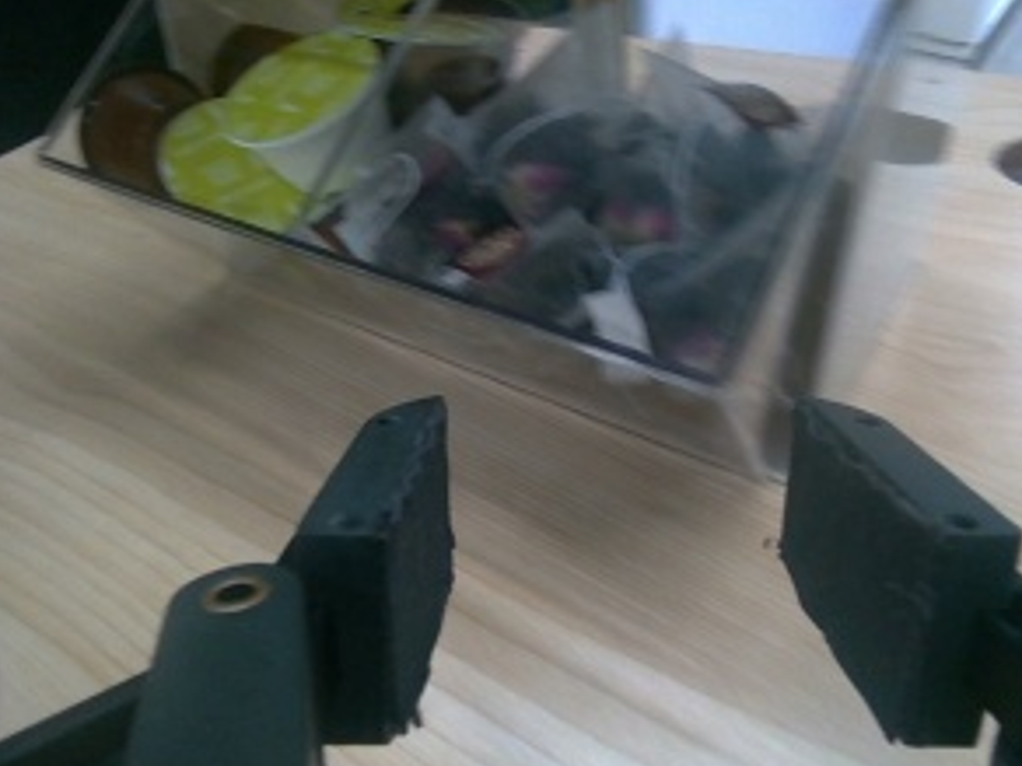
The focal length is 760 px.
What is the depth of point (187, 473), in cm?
25.4
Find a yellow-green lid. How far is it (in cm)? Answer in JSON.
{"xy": [306, 82], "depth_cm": 23.1}
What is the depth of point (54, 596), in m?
0.225
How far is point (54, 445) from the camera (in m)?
0.272
